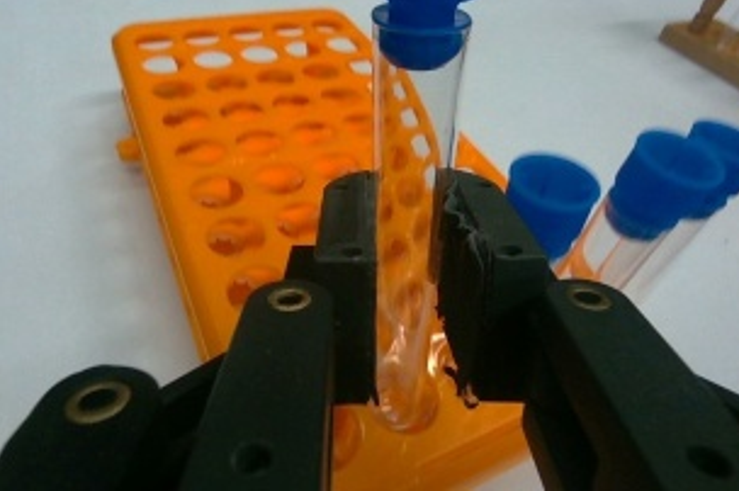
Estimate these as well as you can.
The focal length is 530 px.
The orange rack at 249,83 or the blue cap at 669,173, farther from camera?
the orange rack
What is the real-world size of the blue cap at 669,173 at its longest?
That's around 2.2 centimetres.
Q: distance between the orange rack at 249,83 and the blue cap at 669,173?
I'd say 18.0 centimetres.
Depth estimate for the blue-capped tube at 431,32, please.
6.7 centimetres, roughly.
